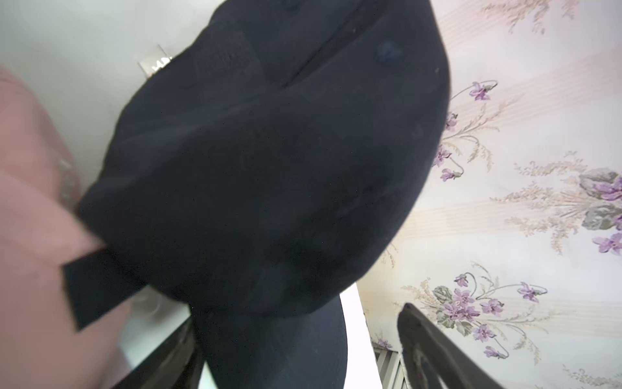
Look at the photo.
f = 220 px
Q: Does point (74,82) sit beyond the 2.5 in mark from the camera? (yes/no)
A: Yes.
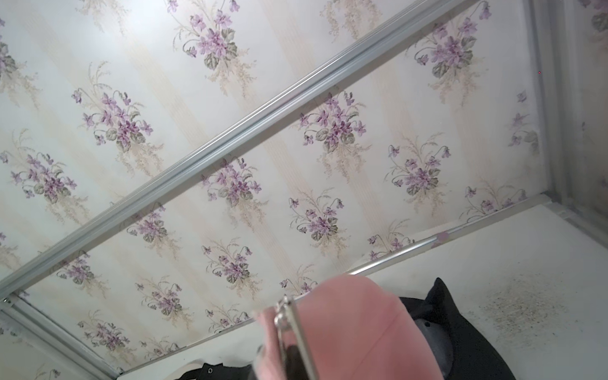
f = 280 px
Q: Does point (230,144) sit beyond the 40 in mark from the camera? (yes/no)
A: No.
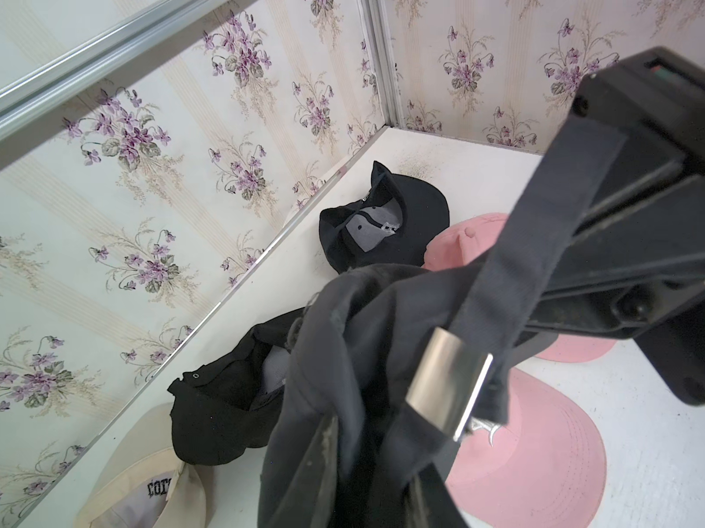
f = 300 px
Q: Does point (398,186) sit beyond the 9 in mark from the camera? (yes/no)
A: Yes.
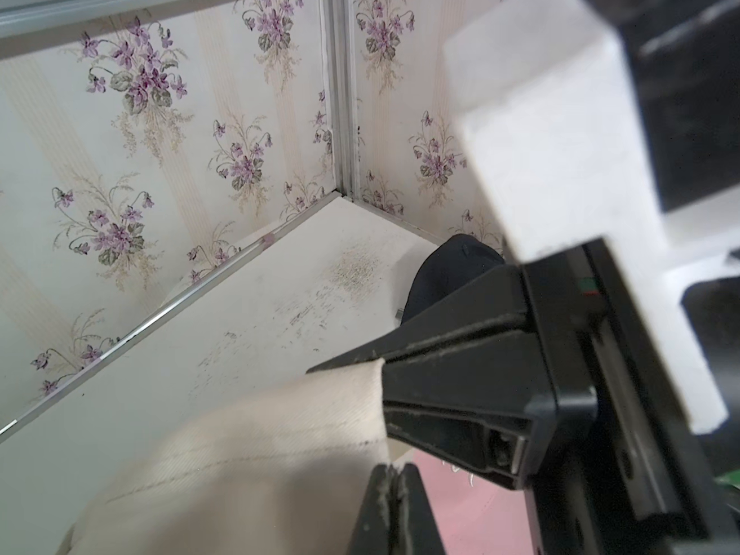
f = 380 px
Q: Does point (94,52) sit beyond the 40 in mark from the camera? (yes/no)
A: No.
